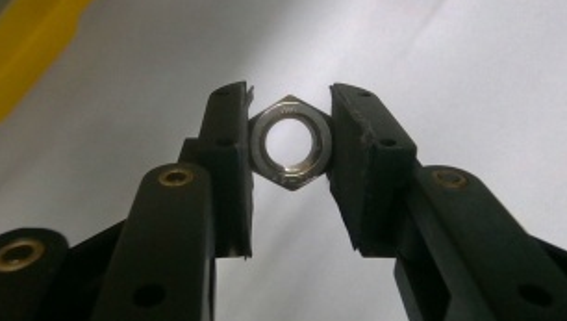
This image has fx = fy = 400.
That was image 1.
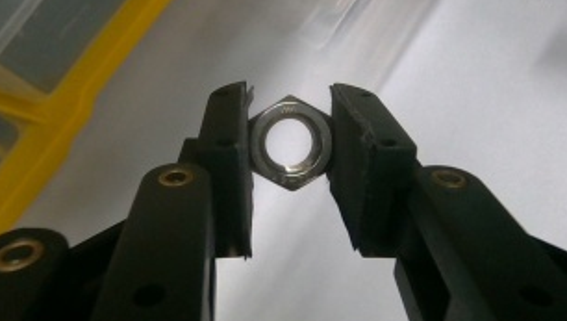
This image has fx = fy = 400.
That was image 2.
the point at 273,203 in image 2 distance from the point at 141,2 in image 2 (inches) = 4.8
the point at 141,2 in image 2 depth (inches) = 7.8
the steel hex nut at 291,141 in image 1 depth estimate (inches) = 6.9
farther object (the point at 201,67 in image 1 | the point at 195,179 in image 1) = point at 201,67 in image 1
